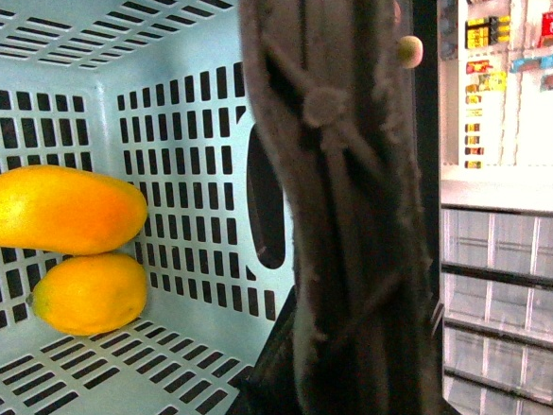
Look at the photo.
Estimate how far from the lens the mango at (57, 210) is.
22.8 centimeters
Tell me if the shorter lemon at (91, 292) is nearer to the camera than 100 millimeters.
Nope
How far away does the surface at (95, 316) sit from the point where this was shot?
24.6 centimeters
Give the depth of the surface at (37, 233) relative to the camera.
22.8 centimeters
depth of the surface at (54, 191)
22.6 centimeters
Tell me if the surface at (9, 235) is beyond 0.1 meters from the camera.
Yep
